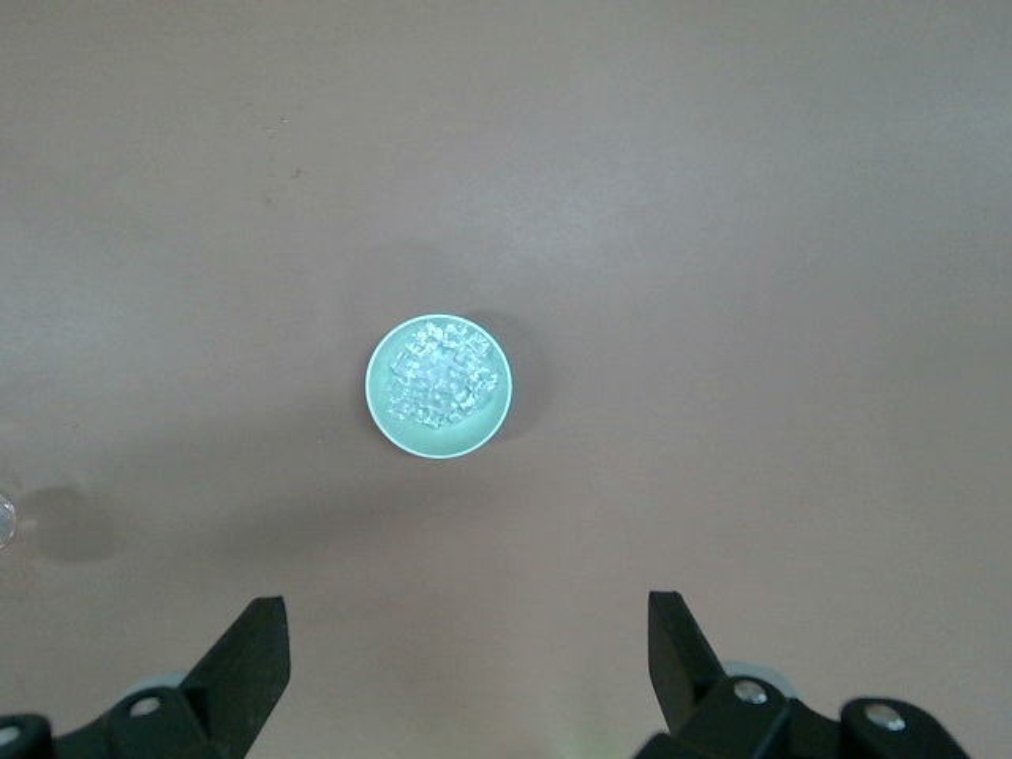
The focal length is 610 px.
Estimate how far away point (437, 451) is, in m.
0.58
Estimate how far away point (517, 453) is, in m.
0.63
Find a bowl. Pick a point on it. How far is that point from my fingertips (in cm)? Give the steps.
Where the fingertips would meet: pixel (469, 604), depth ≈ 16.4 cm
Bowl: pixel (385, 415), depth ≈ 57.3 cm
Ahead = object depth − fingertip depth = 57.3 − 16.4 = 40.9 cm
Right of the fingertips ≈ -10.6 cm
Down from the fingertips ≈ -2.9 cm
Straight-line distance = √(ahead² + right² + down²) = √(40.9² + (-10.6)² + (-2.9)²) = 42.4 cm
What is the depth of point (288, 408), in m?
0.61
